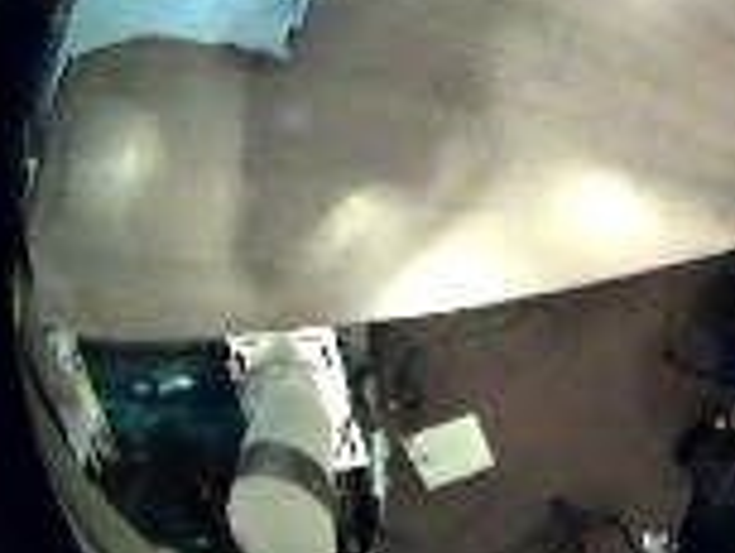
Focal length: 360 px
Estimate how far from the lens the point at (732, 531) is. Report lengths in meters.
~1.192 m
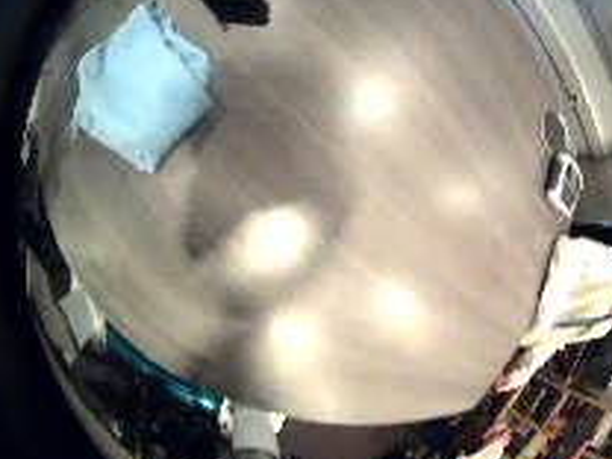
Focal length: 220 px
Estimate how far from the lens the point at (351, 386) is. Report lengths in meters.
~0.370 m
